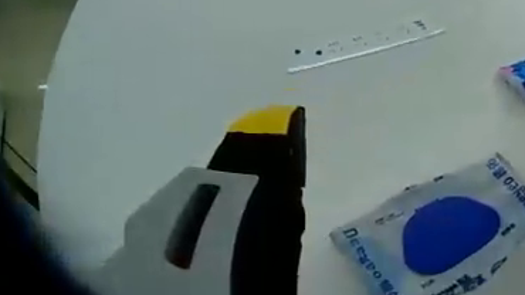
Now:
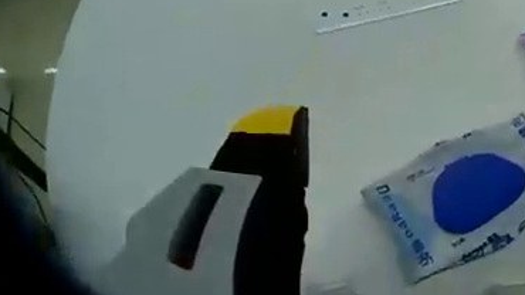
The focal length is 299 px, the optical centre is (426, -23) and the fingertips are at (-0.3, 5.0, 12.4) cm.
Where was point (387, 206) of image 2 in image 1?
[355, 249]
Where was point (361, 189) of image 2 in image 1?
[329, 232]
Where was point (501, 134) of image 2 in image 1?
[474, 175]
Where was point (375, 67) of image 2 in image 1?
[348, 107]
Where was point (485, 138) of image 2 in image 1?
[458, 180]
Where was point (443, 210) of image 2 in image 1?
[413, 252]
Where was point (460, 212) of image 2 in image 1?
[430, 254]
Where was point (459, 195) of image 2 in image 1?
[429, 237]
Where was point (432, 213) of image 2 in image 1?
[401, 255]
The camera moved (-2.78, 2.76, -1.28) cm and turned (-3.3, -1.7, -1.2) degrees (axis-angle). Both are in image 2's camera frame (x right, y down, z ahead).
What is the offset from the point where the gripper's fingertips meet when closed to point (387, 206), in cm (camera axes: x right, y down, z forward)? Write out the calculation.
In image 1: (355, 249)
Lens distortion: too large to triangulate
Depth by eye ≈ 19.8 cm
Right of the camera ≈ -3.3 cm
Down from the camera ≈ 19.5 cm
Offset = (right, down, depth) - fingertips = (-3.3, 19.5, 19.8) - (-0.3, 5.0, 12.4) = (-3.0, 14.5, 7.4) cm
Between the fingers? no
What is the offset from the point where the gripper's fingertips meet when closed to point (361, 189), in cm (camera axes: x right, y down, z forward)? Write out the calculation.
In image 1: (329, 232)
Lens distortion: too large to triangulate
Depth by eye ≈ 22.8 cm
Right of the camera ≈ -6.2 cm
Down from the camera ≈ 20.3 cm
Offset = (right, down, depth) - fingertips = (-6.2, 20.3, 22.8) - (-0.3, 5.0, 12.4) = (-5.9, 15.3, 10.4) cm
Between the fingers? no
